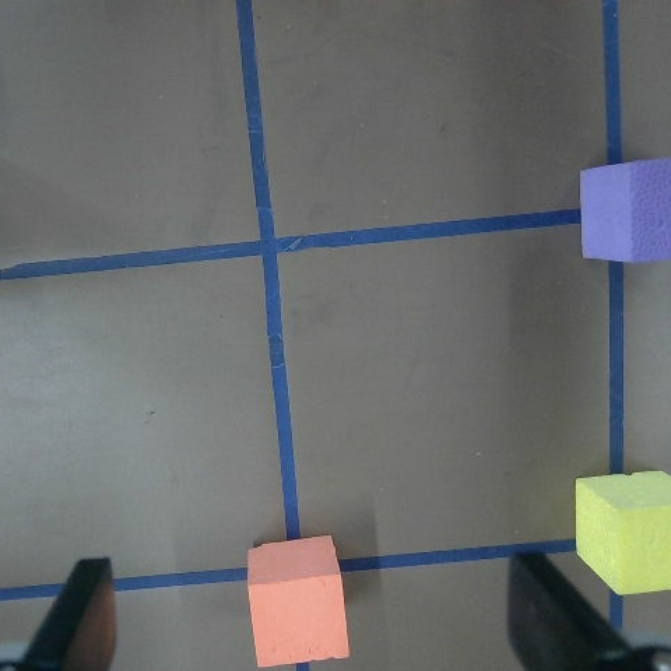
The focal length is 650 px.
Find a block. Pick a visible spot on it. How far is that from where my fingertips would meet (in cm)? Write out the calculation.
Where the fingertips would meet: at (306, 569), depth: about 16.0 cm
Block: at (294, 583), depth: about 40.7 cm
Ahead = object depth - fingertip depth = 40.7 - 16.0 = 24.7 cm
Right of the fingertips: about 1.0 cm
Down from the fingertips: about 9.8 cm
Distance = sqrt(ahead^2 + right^2 + down^2) = sqrt(24.7^2 + 1.0^2 + 9.8^2) = 26.6 cm
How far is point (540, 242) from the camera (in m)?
0.432
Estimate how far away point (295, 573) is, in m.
0.416
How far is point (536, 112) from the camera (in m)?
0.420
